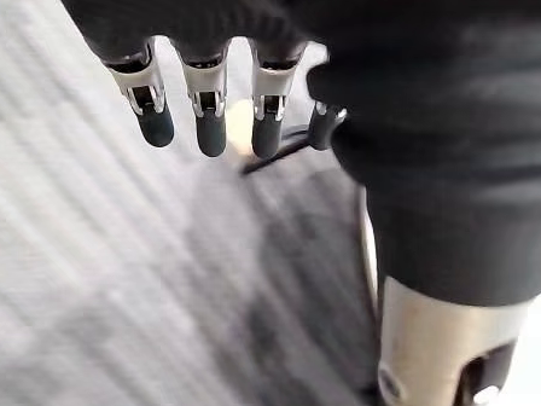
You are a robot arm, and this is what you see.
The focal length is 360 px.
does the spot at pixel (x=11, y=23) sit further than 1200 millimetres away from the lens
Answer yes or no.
No.

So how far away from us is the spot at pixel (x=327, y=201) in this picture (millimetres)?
Looks like 1083 millimetres.

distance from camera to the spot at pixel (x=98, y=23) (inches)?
It's 3.3 inches away.

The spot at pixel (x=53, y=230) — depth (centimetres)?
I'd say 58.2 centimetres.

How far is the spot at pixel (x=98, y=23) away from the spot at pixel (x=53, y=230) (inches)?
Best guess: 23.6 inches.

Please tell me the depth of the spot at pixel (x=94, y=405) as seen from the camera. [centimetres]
Around 54.3 centimetres.

